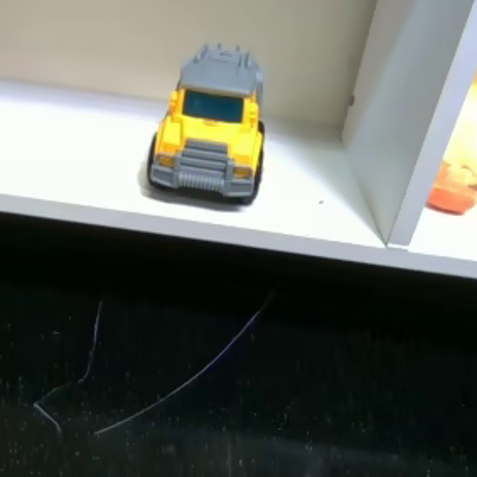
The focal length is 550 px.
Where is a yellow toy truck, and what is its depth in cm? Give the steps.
Position in the image: (206, 149)
Edge pixels: (167, 113), (263, 131)
Size in the image = sqrt((263 - 167)^2 + (131 - 113)^2) = 98 px
Physical size: about 5.6 cm
Depth = focal length * physical size / size in the image = 550 * 5.6 / 98 = 31.4 cm
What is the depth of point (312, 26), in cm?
43.2
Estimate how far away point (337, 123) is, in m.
0.475
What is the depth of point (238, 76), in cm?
31.7
